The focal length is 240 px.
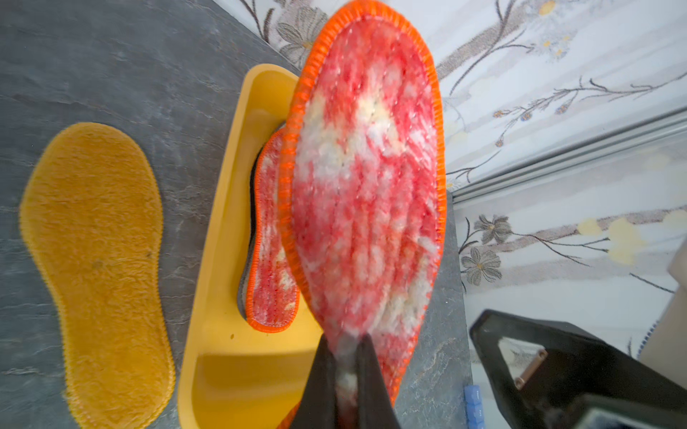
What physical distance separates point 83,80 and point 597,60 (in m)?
0.71

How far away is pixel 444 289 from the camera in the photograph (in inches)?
22.31

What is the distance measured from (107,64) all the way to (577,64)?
2.213 ft

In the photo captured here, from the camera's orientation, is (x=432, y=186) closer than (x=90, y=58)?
Yes

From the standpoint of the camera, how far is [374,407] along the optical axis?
60mm

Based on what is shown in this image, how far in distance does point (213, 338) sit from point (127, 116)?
0.21m

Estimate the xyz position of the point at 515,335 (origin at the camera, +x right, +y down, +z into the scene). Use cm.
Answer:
(7.2, 5.1, 10.5)

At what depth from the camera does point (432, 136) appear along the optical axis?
0.345 feet

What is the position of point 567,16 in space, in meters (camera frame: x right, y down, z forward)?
(0.331, -0.278, 0.364)

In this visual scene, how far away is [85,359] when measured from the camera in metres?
0.17

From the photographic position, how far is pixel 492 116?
20.86 inches

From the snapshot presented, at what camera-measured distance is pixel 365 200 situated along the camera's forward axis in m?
0.09

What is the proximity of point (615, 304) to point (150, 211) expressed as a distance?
31.26 inches

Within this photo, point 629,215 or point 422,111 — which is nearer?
point 422,111

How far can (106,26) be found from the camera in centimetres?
23.5

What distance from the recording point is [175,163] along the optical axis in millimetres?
246

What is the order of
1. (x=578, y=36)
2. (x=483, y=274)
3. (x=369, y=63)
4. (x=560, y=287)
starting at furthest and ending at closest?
(x=483, y=274)
(x=560, y=287)
(x=578, y=36)
(x=369, y=63)

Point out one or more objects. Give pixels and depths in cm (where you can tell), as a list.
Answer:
- red insole (364, 185): 8.5 cm
- yellow insole (96, 260): 18.8 cm
- box (219, 230)
